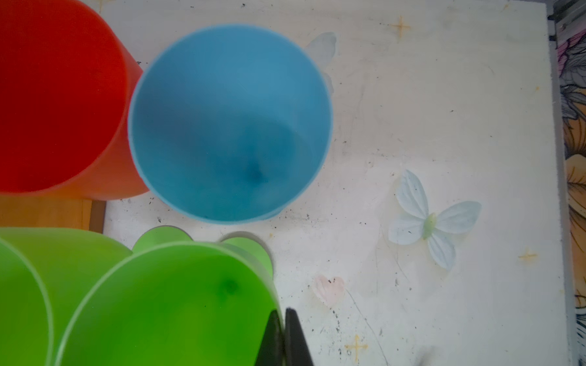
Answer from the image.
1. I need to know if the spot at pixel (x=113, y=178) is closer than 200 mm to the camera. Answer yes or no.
Yes.
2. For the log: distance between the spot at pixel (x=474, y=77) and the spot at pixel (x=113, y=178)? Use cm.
Roughly 39.4 cm.
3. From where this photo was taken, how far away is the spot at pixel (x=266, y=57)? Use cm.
Roughly 11.0 cm.
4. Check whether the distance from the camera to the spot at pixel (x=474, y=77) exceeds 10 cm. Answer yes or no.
Yes.
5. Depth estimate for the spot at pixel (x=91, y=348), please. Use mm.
Roughly 80 mm.
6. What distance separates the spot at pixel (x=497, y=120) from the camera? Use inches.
Roughly 11.6 in.
